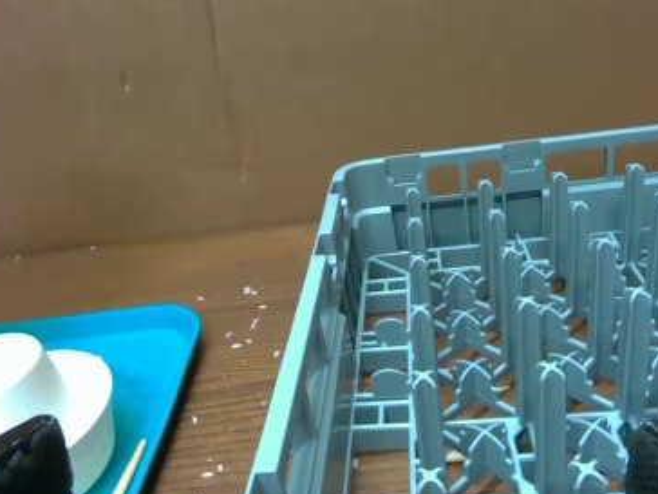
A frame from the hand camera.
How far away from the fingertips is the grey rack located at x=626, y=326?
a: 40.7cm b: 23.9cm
b
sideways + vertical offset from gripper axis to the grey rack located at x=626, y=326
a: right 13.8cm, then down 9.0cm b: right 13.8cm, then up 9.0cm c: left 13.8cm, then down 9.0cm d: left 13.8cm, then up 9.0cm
a
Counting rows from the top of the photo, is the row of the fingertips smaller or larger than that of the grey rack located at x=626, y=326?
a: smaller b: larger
b
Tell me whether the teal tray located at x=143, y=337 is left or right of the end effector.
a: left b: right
a
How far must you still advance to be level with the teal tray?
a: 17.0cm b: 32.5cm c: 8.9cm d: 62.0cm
b
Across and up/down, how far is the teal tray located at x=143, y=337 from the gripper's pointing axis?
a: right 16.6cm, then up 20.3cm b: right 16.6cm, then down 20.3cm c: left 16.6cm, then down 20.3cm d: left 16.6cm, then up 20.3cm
c
